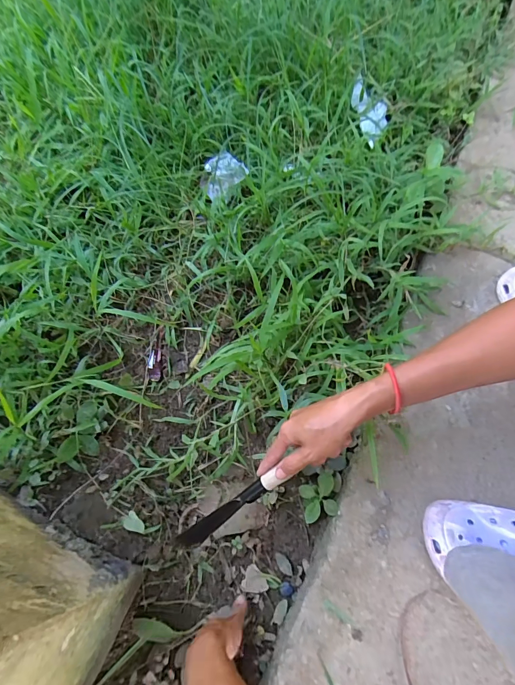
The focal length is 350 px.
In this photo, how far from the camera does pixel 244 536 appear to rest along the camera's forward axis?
0.548 metres

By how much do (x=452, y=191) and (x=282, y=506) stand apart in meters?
0.635

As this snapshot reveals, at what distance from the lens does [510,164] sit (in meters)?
0.686

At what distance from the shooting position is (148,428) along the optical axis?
600 millimetres

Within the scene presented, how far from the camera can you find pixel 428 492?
468 millimetres

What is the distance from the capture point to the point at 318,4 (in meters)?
0.841

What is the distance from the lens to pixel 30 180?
0.696 meters

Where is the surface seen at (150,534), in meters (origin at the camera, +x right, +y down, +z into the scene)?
(-0.166, 0.299, 0.554)

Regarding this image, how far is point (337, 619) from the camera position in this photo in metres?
0.419

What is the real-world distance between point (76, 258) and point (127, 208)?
0.441 ft

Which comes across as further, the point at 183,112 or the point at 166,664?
the point at 183,112

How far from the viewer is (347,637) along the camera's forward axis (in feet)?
1.356

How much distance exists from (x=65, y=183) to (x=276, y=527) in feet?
2.372

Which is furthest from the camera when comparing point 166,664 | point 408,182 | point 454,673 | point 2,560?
point 408,182

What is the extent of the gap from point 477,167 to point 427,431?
1.749 ft

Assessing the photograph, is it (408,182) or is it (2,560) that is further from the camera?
(408,182)

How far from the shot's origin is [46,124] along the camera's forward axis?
2.499 ft

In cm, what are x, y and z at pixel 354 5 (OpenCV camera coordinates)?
(19.1, -66.7, 68.7)

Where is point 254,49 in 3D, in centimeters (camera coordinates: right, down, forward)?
(-0.6, -57.0, 67.6)

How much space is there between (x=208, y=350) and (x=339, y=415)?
0.328 meters

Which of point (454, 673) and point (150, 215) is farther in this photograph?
point (150, 215)

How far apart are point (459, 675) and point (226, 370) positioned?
17.47 inches

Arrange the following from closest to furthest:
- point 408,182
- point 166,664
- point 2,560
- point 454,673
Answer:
point 2,560
point 454,673
point 166,664
point 408,182
